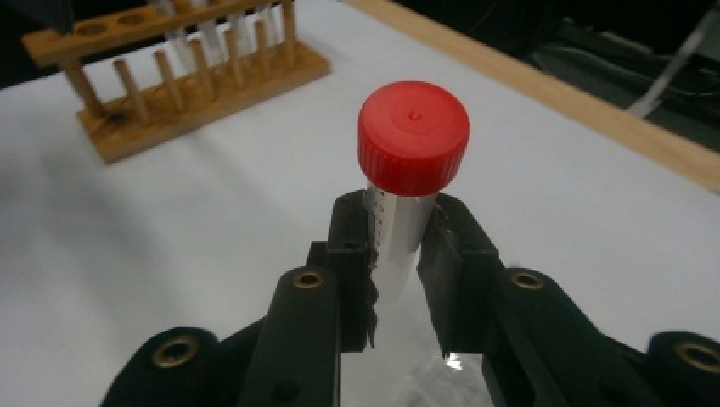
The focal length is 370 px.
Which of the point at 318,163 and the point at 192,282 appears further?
the point at 318,163

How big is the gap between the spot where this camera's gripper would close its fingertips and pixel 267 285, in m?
0.158

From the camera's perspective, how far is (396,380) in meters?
0.212

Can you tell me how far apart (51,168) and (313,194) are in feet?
0.718

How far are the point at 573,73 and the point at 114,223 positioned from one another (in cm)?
183.1

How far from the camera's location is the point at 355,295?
7.6 cm

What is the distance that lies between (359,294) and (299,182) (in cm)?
24.0

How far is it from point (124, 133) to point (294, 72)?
16.9 centimetres

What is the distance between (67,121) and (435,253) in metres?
0.398

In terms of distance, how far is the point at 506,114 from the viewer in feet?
1.237

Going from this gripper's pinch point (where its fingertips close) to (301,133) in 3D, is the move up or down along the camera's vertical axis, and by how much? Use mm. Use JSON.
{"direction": "up", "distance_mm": 72}

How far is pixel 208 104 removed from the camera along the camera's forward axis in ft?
1.127

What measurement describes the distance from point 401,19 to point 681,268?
0.462 metres

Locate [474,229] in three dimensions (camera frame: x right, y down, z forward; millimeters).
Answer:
(25, 6, 79)

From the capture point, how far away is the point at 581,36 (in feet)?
5.943

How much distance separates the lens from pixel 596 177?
0.325 meters

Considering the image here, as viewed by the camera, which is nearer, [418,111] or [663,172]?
[418,111]

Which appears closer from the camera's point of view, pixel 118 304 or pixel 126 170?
pixel 118 304

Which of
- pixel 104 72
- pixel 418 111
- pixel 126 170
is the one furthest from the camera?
pixel 104 72

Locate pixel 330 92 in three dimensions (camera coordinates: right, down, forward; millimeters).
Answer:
(-31, -117, 389)

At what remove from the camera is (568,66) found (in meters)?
1.643

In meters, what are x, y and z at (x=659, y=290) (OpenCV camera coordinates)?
(0.209, 0.061, 0.255)

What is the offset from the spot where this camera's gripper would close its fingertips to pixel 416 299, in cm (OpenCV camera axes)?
(2.9, 5.7, 13.2)

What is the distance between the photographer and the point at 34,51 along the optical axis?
0.264m

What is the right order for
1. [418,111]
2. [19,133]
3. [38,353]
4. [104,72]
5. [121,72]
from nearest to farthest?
1. [418,111]
2. [38,353]
3. [121,72]
4. [19,133]
5. [104,72]

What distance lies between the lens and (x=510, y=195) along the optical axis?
30.7 cm

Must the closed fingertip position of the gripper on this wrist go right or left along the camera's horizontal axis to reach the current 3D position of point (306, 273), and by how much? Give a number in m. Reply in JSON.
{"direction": "left", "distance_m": 0.019}
